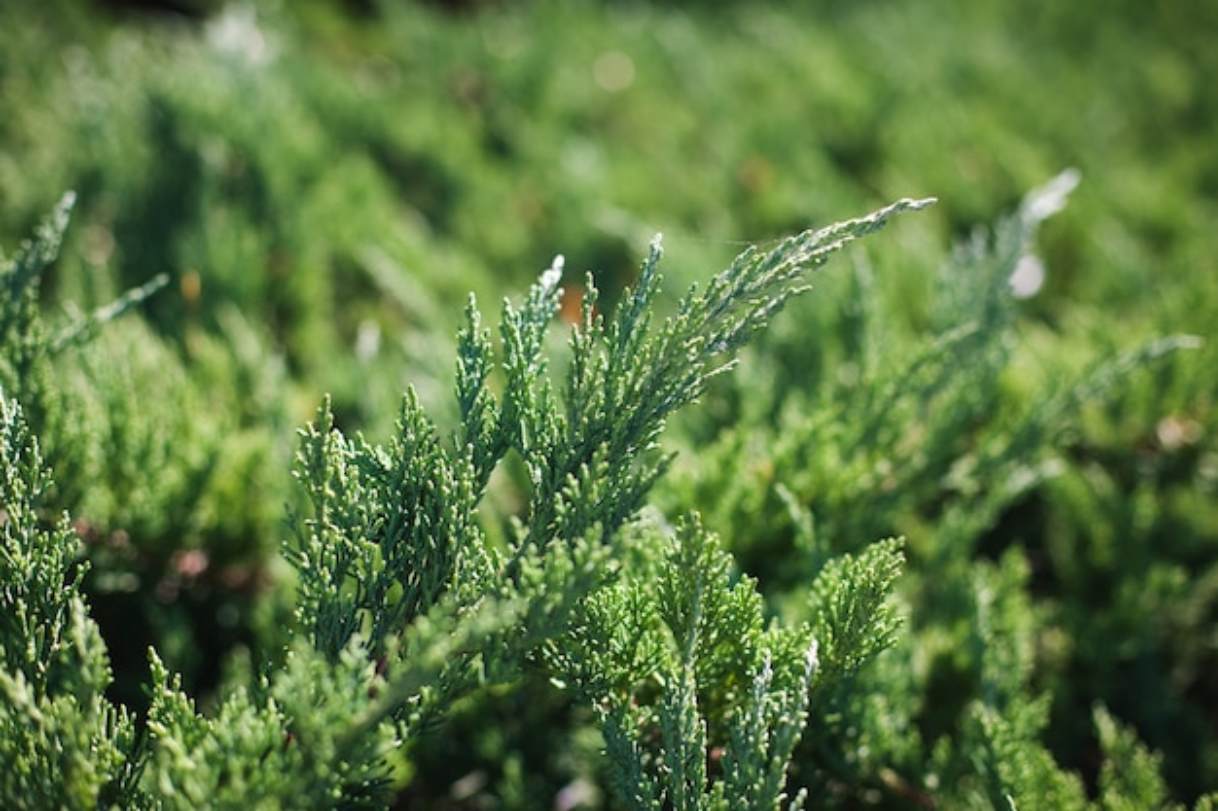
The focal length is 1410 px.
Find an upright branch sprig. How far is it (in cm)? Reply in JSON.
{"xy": [547, 423], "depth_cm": 36.8}
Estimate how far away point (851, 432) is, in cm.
47.7
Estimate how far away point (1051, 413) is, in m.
0.479
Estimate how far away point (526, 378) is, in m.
0.367
